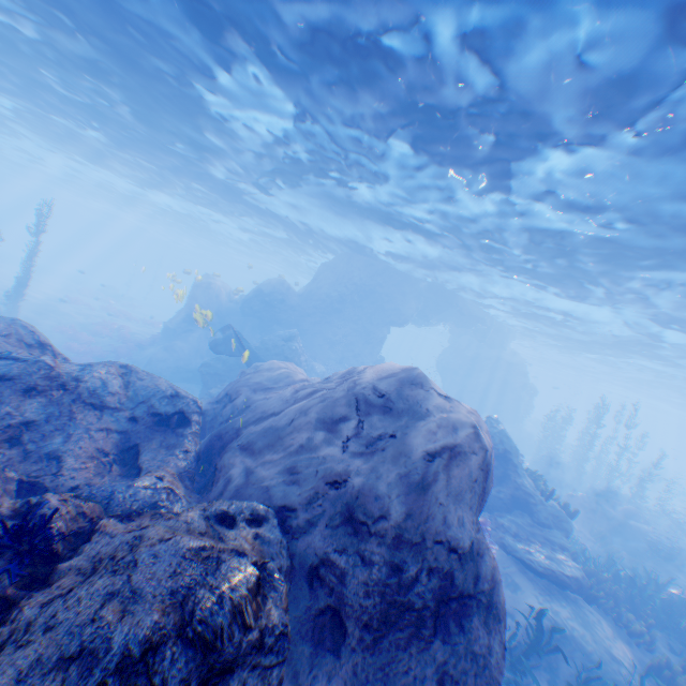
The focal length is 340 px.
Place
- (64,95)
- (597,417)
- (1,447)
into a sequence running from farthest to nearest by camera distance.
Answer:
(597,417), (64,95), (1,447)

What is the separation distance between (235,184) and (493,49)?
18574 millimetres

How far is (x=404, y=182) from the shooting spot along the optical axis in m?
14.3

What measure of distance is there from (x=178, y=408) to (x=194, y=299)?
68.4 feet

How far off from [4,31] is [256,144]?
10.3 metres

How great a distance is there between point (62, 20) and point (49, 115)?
45.6 feet

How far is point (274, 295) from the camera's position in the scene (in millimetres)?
26516

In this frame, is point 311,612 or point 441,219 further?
point 441,219

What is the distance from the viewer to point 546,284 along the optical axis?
20203 mm

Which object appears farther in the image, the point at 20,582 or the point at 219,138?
the point at 219,138

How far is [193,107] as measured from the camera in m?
14.4

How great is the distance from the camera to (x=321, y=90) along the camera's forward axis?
10547 mm

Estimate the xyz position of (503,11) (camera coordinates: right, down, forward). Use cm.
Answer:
(306, -634, 655)

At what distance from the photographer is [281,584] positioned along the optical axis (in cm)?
288

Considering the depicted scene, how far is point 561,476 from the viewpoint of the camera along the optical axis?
30156mm

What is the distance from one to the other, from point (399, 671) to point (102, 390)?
20.8 feet

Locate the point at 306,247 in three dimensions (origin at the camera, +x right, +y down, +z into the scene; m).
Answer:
(-3.58, -9.30, 33.25)

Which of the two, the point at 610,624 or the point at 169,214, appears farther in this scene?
the point at 169,214

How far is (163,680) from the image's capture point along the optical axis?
6.87 feet

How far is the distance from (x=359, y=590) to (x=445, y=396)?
315 cm

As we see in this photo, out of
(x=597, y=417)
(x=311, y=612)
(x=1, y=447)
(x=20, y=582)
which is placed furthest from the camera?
(x=597, y=417)

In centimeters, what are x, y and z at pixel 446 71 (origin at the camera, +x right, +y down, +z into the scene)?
(250, -657, 830)

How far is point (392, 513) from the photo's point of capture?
3951 millimetres
